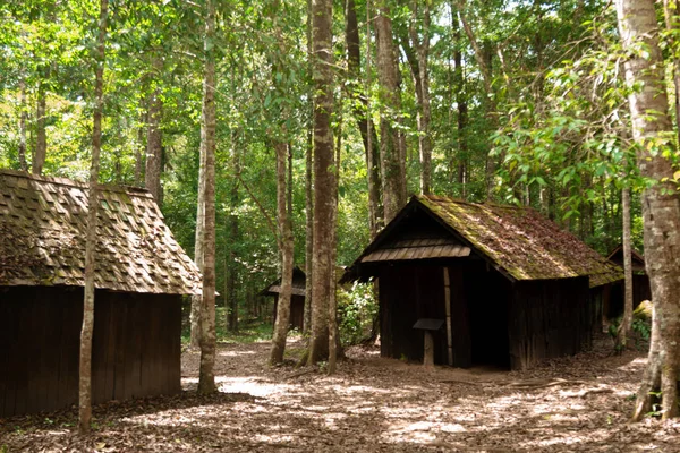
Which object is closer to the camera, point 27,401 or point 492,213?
point 27,401

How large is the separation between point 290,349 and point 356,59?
11278 mm

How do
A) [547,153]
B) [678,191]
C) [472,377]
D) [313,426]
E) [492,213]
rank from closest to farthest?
[547,153] < [678,191] < [313,426] < [472,377] < [492,213]

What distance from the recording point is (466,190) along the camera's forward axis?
29.0 m

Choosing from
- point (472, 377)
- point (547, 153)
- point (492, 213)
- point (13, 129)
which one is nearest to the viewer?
point (547, 153)

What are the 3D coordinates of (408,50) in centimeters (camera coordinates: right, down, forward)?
(332, -854, 2708)

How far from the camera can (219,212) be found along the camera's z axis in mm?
35156

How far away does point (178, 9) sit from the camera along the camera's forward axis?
26.3 ft

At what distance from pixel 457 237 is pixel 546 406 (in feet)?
16.8

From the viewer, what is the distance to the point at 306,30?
2038 cm

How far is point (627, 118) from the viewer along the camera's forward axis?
25.3ft

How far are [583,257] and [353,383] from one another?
29.6 feet

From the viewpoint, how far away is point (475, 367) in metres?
15.4

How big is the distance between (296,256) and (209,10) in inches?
1172

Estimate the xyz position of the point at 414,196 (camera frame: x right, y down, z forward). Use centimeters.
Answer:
(201, -81, 1516)

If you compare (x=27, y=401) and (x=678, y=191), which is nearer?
(x=678, y=191)

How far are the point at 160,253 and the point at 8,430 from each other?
4.34 m

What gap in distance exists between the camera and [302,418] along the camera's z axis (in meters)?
9.67

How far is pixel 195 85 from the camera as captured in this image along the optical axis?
18.7 metres

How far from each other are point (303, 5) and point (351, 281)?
40.9ft

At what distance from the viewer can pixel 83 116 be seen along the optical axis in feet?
63.7

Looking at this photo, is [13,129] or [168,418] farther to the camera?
[13,129]

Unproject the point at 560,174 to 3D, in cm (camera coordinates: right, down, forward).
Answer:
(236, -55, 598)
